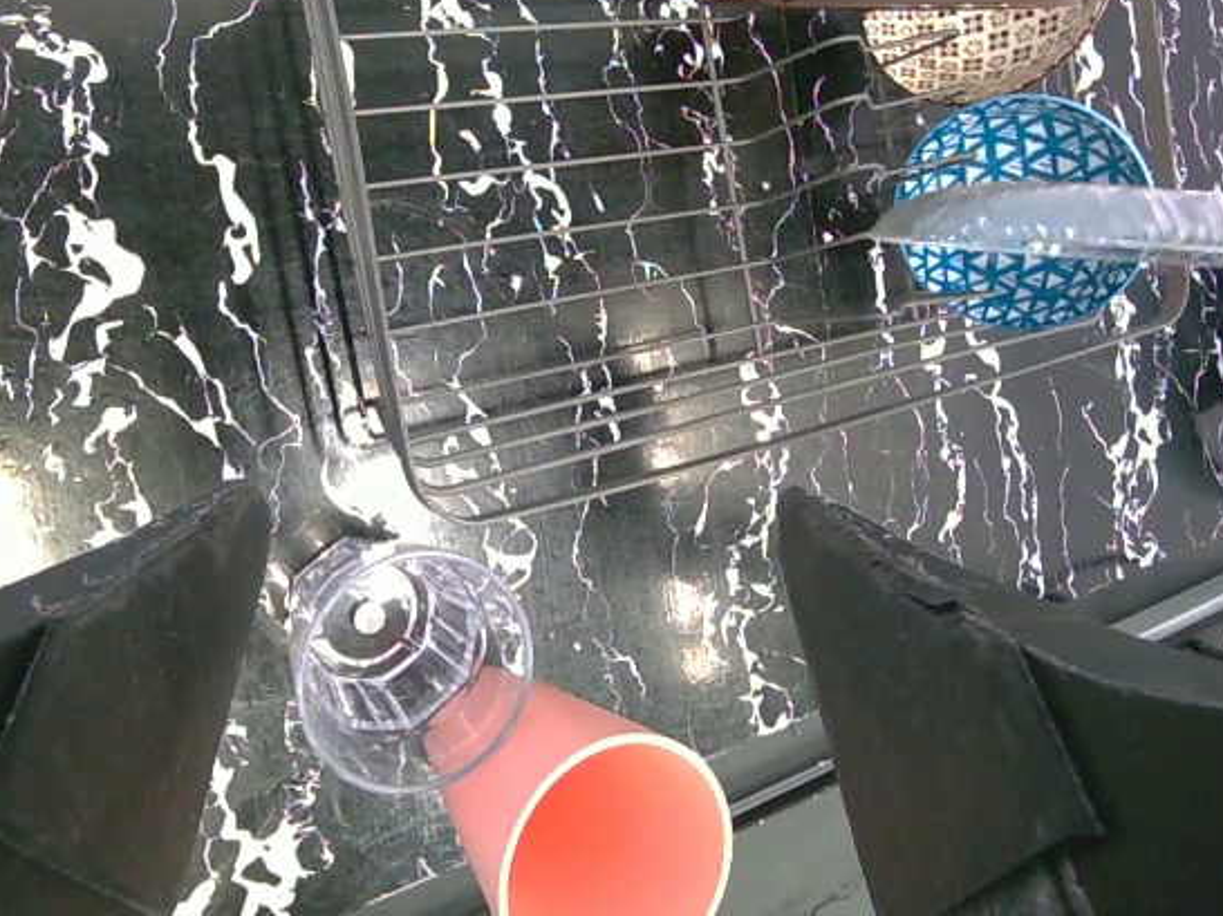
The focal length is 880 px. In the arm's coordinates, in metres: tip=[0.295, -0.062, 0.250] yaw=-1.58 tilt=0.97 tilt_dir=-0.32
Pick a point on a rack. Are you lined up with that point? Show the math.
Rack: at (603, 182)
Going straight down, the gripper lands at: (303, 448)
Gap right in the picture ≈ 0.140 m
Gap up in the picture ≈ 0.128 m
Picture right, in the arm's axes = (cos(yaw), sin(yaw)) = (cos(-1.58), sin(-1.58)) = (-0.009, -1.000)
Picture up, in the arm's axes = (-sin(yaw), cos(yaw)) = (1.000, -0.009)
Move = gap right × picture right + gap up × picture up = 0.140 × (-0.009, -1.000) + 0.128 × (1.000, -0.009) = (0.127, -0.141) m
Target = tip + move = (0.295, -0.062) + (0.127, -0.141) = (0.422, -0.203) m
Length of the move = √(0.127² + (-0.141)²) = 0.190 m
Lined up (within 0.02 m)? 0.190 ≥ 0.02, so no
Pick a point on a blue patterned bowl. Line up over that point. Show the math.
Blue patterned bowl: at (1020, 137)
Going straight down, the gripper lands at: (303, 448)
Gap right in the picture ≈ 0.337 m
Gap up in the picture ≈ 0.157 m
Picture right, in the arm's axes = (cos(yaw), sin(yaw)) = (cos(-1.58), sin(-1.58)) = (-0.009, -1.000)
Picture up, in the arm's axes = (-sin(yaw), cos(yaw)) = (1.000, -0.009)
Move = gap right × picture right + gap up × picture up = 0.337 × (-0.009, -1.000) + 0.157 × (1.000, -0.009) = (0.154, -0.338) m
Target = tip + move = (0.295, -0.062) + (0.154, -0.338) = (0.449, -0.400) m
Length of the move = √(0.154² + (-0.338)²) = 0.371 m
Lined up before the move (within 0.02 m)? 0.371 ≥ 0.02, so no
